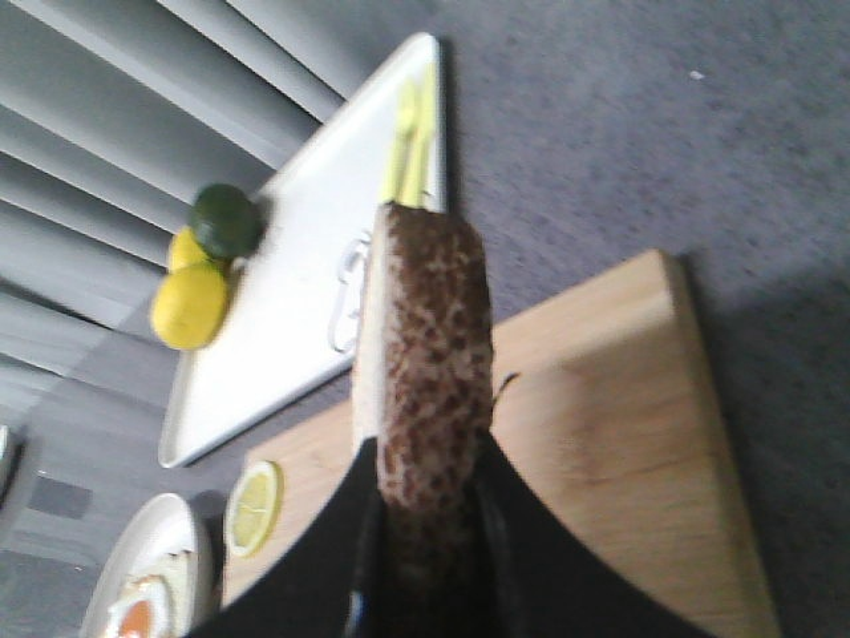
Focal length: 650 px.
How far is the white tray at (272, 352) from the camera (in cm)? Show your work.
True size: about 35.0 cm
Edge pixels: (229, 437), (419, 35)
Size in the image = sqrt((419 - 229)^2 + (437 - 35)^2) = 445 px
Distance from the camera = focal length * true size / size in the image = 650 * 35.0 / 445 = 51.1 cm
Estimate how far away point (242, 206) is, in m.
0.629
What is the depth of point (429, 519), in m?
0.090
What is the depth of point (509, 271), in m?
0.348
